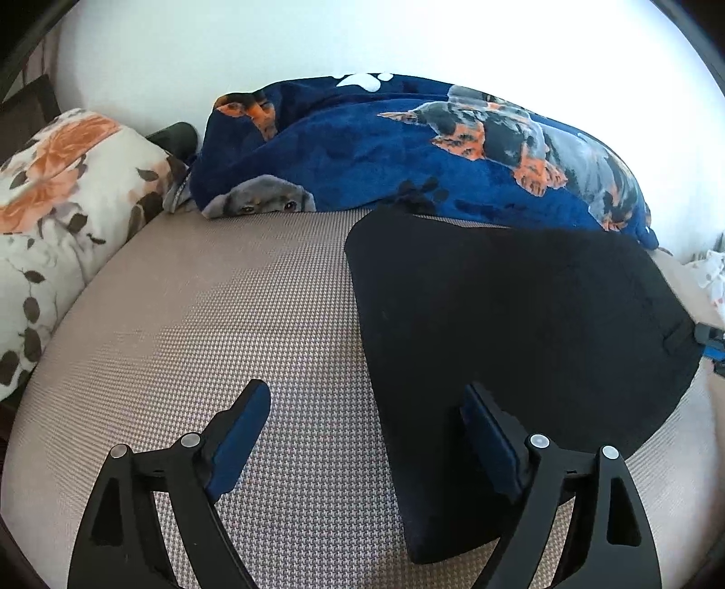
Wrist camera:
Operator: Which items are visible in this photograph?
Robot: The photograph shows a blue blanket printed with dogs, a piece of black fabric, a floral-patterned fabric item, a beige patterned surface and gripper jaws.
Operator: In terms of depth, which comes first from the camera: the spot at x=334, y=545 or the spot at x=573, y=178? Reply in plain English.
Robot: Of the spot at x=334, y=545 and the spot at x=573, y=178, the one in front from the camera's view is the spot at x=334, y=545.
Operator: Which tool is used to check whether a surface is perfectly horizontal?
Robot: A spirit level
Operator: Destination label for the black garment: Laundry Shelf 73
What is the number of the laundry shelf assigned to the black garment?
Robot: The black garment is assigned to laundry shelf number 73.
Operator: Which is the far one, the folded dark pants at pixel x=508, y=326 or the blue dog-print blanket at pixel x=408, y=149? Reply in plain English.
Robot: Between the folded dark pants at pixel x=508, y=326 and the blue dog-print blanket at pixel x=408, y=149, the one lying at greater depth is the blue dog-print blanket.
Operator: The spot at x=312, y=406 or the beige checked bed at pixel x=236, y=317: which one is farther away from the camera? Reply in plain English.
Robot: Depth comparison of the spot at x=312, y=406 and the beige checked bed at pixel x=236, y=317: the farther is the beige checked bed at pixel x=236, y=317.
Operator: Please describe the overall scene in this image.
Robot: A piece of black fabric lies on a beige surface with a fine checked pattern, and a bundled blue blanket with printed dogs rests behind it. A pale fabric item with orange flowers and dark leaves is on the left, against a light wall. Dark gripper jaws with blue inner pads are visible in the foreground.
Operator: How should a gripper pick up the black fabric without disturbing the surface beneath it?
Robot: The gripper should pinch a loose edge or corner of the black fabric gently and lift it slowly upwards.
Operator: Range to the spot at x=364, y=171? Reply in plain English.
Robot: The camera's distance to the spot at x=364, y=171 comes out to 26.3 centimetres.
